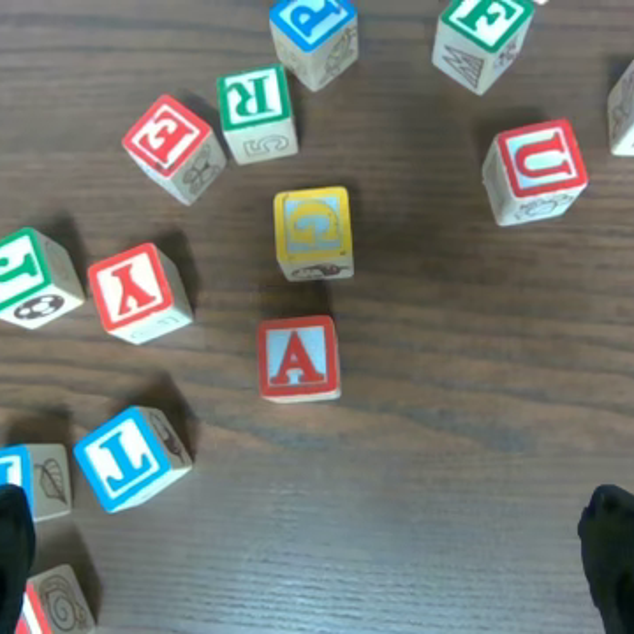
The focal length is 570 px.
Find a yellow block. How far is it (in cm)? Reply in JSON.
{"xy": [312, 229], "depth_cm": 22.9}
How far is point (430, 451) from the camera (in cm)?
23.6
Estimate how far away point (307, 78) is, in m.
0.268
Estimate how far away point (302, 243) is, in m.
0.229
